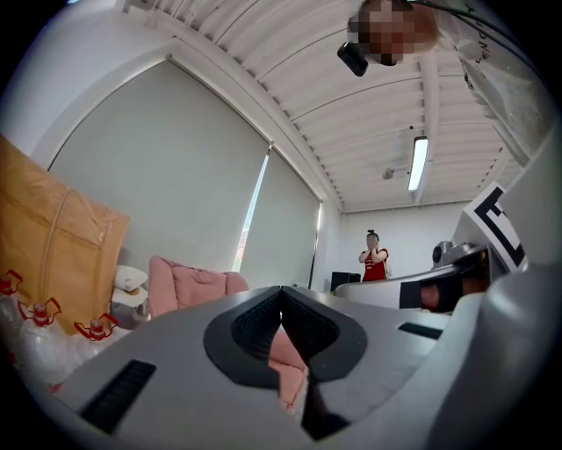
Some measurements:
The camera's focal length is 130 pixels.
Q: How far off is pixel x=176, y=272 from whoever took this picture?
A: About 53.7 centimeters.
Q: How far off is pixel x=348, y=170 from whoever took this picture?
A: About 232.3 centimeters.
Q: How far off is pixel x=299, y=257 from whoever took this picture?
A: About 209.1 centimeters.
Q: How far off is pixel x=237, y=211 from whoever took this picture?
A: About 124.7 centimeters.
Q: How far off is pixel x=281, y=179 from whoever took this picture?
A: About 184.2 centimeters.
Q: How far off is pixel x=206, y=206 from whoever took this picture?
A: About 101.1 centimeters.
